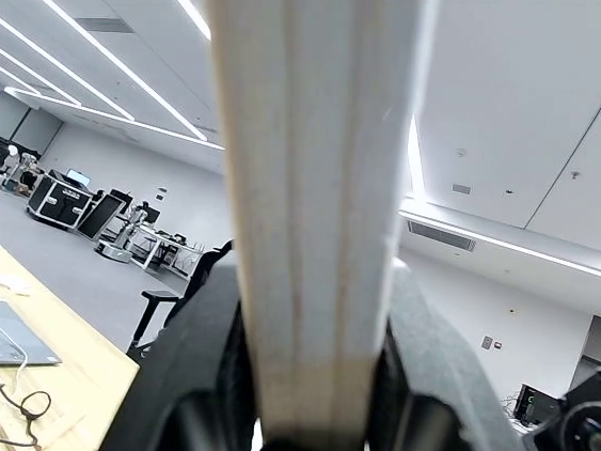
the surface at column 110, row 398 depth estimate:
0.710 metres
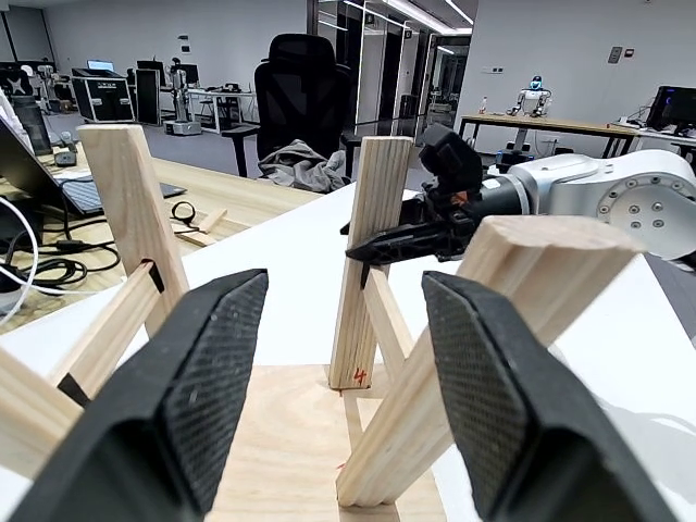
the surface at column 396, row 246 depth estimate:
0.237 metres
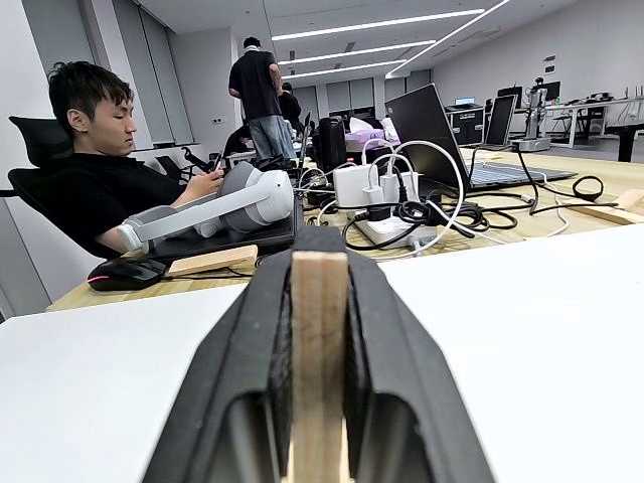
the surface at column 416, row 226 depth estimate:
0.418 metres
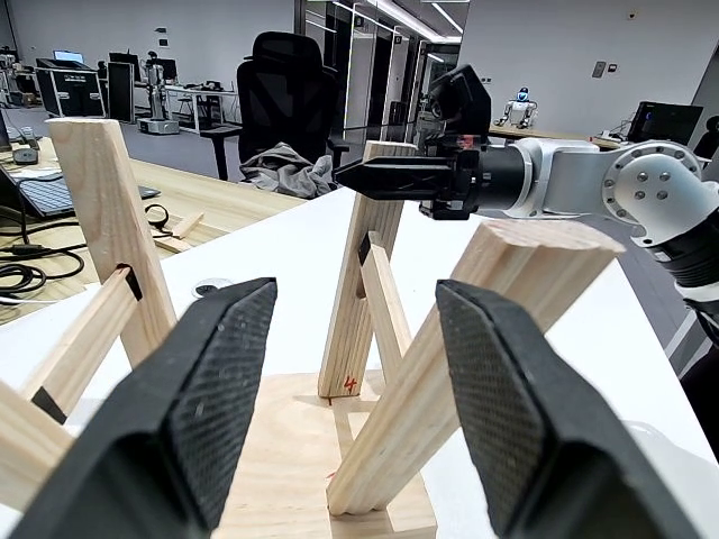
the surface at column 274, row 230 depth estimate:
0.687 metres
